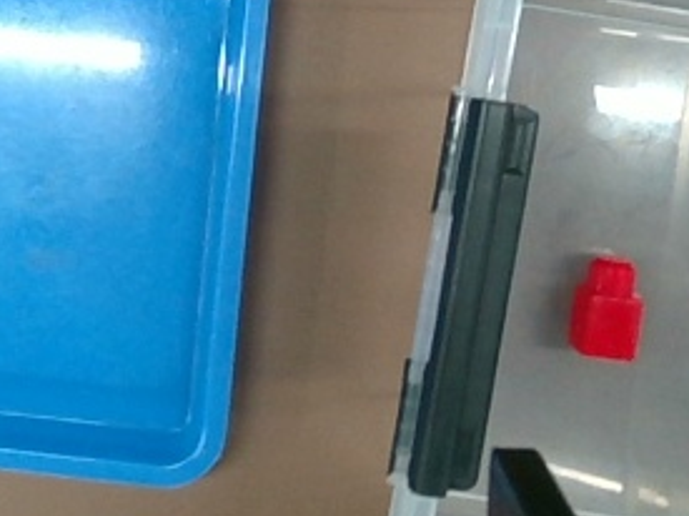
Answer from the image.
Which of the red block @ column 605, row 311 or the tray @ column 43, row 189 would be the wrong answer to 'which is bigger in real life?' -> the red block
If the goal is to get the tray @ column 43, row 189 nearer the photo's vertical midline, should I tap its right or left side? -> left
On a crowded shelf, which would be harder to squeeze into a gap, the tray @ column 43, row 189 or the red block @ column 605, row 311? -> the tray
